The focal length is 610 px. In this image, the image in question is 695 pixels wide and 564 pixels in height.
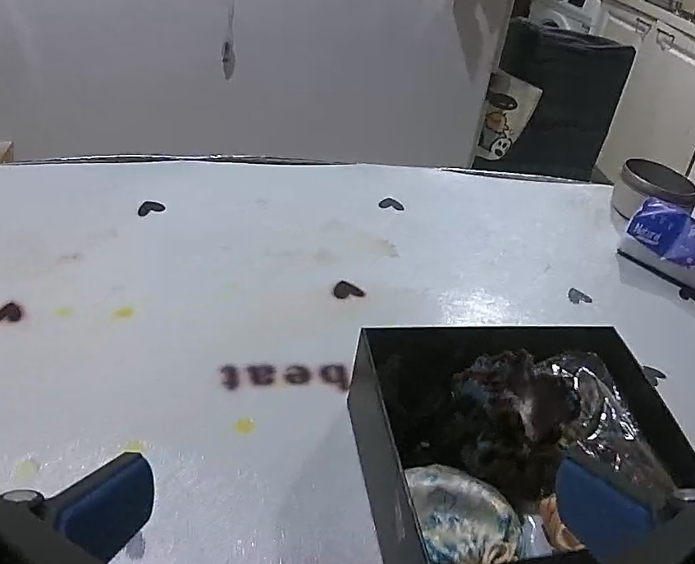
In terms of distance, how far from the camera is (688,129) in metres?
1.979

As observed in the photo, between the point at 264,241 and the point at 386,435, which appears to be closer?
the point at 386,435

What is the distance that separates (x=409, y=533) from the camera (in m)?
0.284

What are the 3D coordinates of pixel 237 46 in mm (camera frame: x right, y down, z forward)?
(-226, -488, 1187)

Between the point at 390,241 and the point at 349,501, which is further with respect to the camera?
the point at 390,241

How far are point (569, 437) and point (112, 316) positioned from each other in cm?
34.9

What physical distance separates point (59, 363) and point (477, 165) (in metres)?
1.281

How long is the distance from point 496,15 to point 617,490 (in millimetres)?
1314

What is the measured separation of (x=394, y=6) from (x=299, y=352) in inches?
38.17

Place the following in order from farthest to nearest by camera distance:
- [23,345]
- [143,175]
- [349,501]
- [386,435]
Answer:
1. [143,175]
2. [23,345]
3. [349,501]
4. [386,435]

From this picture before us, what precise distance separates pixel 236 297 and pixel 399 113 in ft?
3.094

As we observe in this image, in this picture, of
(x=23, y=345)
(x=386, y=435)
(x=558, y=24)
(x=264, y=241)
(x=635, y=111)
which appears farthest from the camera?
(x=558, y=24)

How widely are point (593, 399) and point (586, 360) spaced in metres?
0.044

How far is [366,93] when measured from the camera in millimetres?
1296

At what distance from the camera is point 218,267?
53.2 cm

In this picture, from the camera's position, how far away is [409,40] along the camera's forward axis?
1.237 metres

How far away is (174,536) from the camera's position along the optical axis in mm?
319

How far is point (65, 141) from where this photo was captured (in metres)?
1.219

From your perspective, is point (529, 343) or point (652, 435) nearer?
point (652, 435)

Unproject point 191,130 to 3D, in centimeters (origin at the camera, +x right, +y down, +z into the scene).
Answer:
(-33.6, -32.9, 127.0)

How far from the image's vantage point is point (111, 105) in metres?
1.202

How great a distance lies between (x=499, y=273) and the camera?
0.589 m

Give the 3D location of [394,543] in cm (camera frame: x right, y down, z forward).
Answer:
(2.5, 14.0, 30.7)
